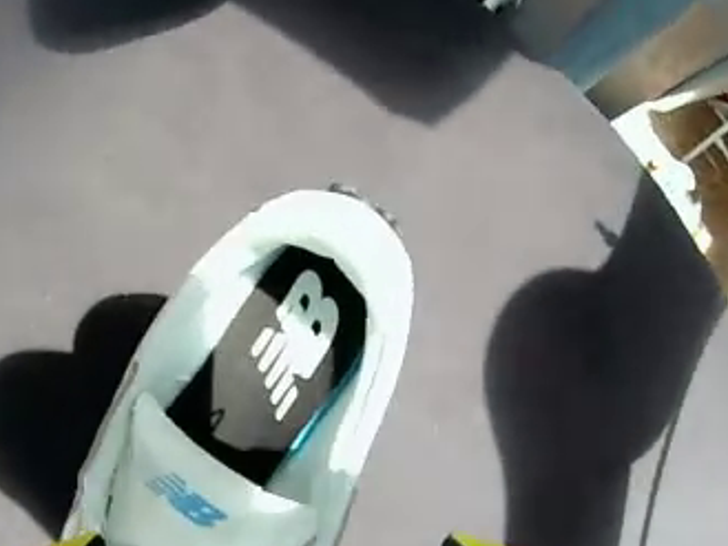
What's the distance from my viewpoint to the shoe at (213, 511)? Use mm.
Around 118 millimetres.

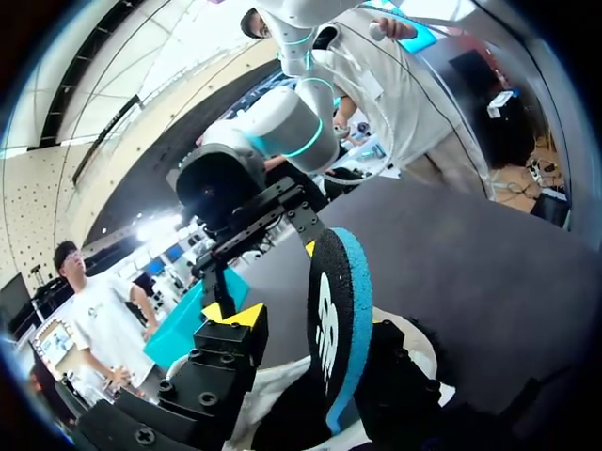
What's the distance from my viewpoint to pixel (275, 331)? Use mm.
Around 361 millimetres.

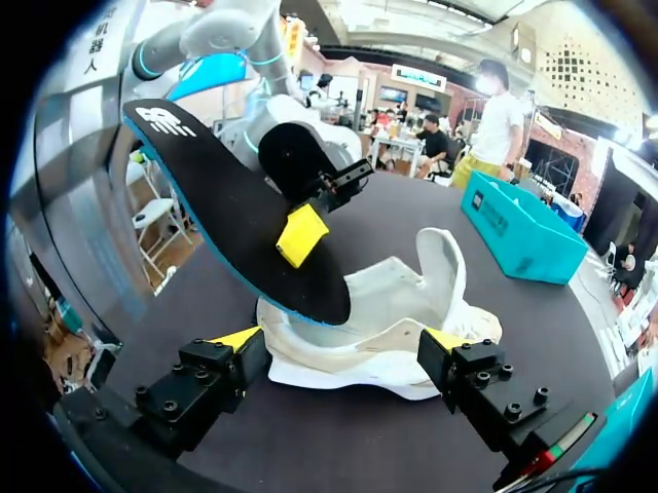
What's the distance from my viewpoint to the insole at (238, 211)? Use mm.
Around 116 millimetres.

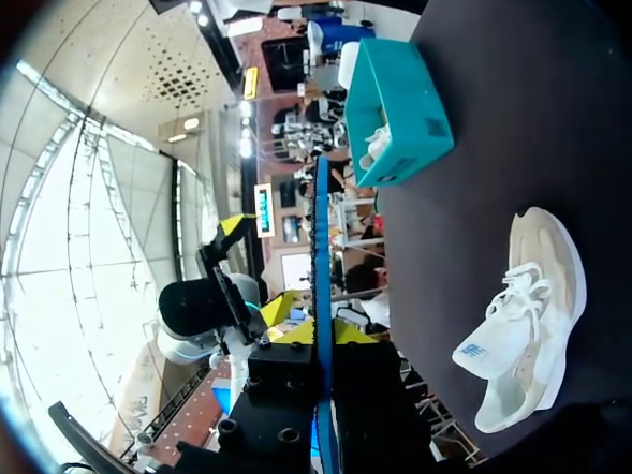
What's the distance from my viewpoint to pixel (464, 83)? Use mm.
Around 269 millimetres.

